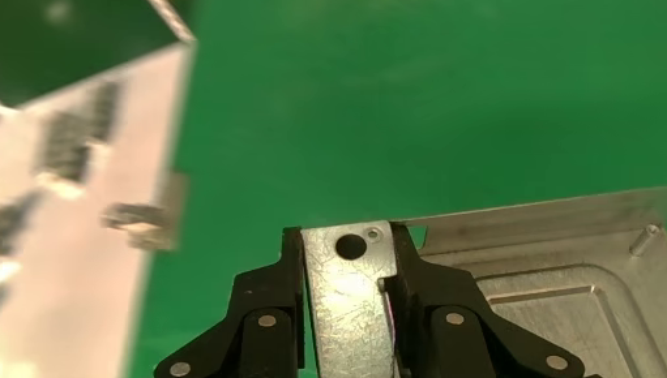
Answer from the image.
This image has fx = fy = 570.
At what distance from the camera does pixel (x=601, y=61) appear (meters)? I'd say 0.367 meters.
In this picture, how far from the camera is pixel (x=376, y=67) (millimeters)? Estimated at 436 millimeters.
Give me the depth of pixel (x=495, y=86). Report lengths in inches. Approximately 15.2 inches.
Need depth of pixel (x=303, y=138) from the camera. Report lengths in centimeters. Maybe 41.9 centimeters.
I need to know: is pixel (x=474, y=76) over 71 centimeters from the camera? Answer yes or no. No.
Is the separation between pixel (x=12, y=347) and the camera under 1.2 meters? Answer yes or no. Yes.
